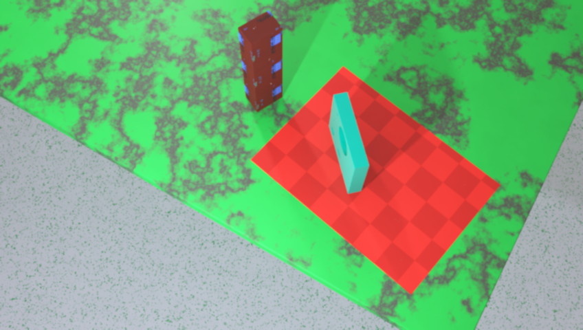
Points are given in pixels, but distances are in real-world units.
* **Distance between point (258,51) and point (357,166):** 23 centimeters
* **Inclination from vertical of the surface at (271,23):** 90 deg
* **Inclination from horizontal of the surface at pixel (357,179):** 90 deg
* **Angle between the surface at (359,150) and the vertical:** 90 deg
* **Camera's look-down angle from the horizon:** 68 deg
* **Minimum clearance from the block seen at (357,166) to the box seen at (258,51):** 10 centimeters
